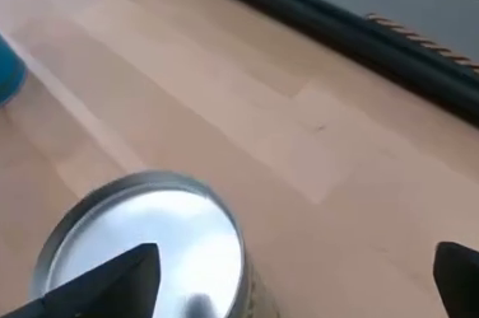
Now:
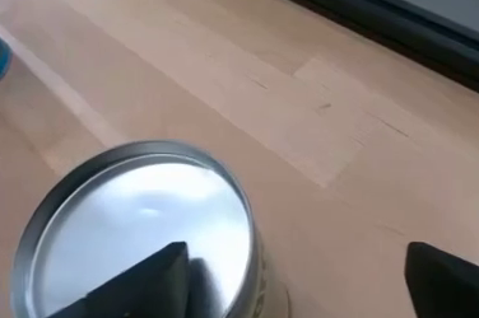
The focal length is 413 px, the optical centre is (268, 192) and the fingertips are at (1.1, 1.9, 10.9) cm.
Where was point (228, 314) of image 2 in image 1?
out of view
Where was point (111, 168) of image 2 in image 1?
[121, 194]
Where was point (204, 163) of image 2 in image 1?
[199, 191]
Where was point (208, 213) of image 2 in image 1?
[204, 236]
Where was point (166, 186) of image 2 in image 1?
[168, 211]
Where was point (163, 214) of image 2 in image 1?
[166, 235]
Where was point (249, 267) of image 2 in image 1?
[240, 288]
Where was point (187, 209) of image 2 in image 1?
[187, 231]
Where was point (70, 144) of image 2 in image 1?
[82, 157]
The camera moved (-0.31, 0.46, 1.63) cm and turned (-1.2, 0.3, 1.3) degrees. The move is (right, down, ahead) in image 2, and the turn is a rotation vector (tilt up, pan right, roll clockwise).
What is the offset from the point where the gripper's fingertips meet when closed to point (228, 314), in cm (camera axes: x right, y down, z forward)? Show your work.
Same point in image 1: out of view, so can't triangulate
Depth by eye ≈ 10.2 cm
Right of the camera = (x - centre x) · depth / focal length = (228 - 268) · 10.2 / 413 = -1.0 cm
Down from the camera = (y - centre y) · depth / focal length = (314 - 192) · 10.2 / 413 = 3.0 cm
From the fingertips = (right, down, depth) - fingertips = (-1.0, 3.0, 10.2) - (1.1, 1.9, 10.9) = (-2.1, 1.1, -0.7) cm
Between the fingers? maybe
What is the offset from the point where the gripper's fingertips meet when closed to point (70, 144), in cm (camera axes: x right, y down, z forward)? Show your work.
Same point in image 1: (82, 157)
Lens distortion: small
Corrected for the turn = (82, 157) rotated by (1.2, -0.3, -1.3) degrees = (78, 152)
Disparity in x = 78 - 70 = 8 px, too small to triangulate
Depth by eye ≈ 25.7 cm
Right of the camera = (x - centre x) · depth / focal length = (70 - 268) · 25.7 / 413 = -12.3 cm
Down from the camera = (y - centre y) · depth / focal length = (144 - 192) · 25.7 / 413 = -3.0 cm
From the fingertips = (right, down, depth) - fingertips = (-12.3, -3.0, 25.7) - (1.1, 1.9, 10.9) = (-13.4, -4.9, 14.8) cm
Between the fingers? no
